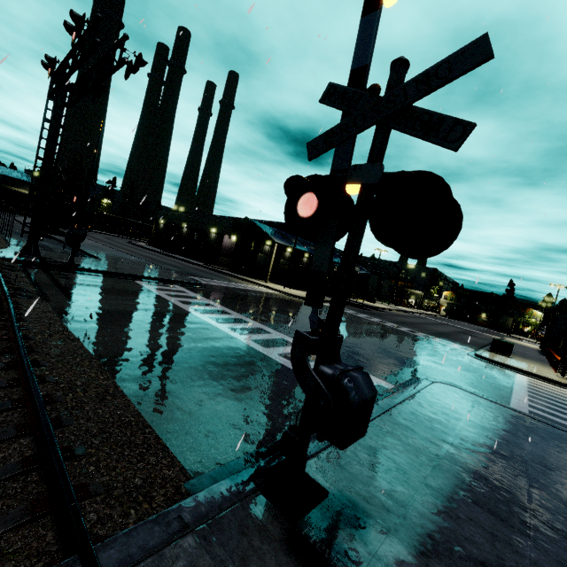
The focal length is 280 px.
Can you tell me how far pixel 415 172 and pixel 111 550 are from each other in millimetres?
4215

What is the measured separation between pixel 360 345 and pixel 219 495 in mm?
11805

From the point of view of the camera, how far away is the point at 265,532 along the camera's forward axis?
9.34 ft

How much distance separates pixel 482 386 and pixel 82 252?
27664 mm

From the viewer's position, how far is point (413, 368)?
39.5ft

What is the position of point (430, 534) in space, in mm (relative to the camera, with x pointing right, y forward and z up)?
(1716, 3318, -2940)

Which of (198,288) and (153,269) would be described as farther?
(153,269)

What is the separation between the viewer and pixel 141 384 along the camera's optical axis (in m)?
5.51

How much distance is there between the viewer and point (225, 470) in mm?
3775

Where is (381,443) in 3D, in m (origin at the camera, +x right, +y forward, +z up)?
(1.74, 5.04, -2.84)

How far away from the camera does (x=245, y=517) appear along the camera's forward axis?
2.95 m

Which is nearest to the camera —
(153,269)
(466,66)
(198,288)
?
(466,66)

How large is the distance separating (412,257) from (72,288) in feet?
42.4

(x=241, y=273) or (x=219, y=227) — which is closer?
(x=241, y=273)

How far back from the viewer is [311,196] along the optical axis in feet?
11.2

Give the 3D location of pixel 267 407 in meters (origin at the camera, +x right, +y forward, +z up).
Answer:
(-0.32, 5.83, -2.56)

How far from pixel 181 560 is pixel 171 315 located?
9293 mm

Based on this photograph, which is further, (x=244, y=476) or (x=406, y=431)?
(x=406, y=431)

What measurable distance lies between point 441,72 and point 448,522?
5.14 meters

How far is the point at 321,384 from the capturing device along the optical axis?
2934mm

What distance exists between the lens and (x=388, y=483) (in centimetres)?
403

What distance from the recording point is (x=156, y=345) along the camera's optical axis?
7625 mm

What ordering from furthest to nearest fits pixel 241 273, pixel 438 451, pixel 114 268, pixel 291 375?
pixel 241 273
pixel 114 268
pixel 291 375
pixel 438 451
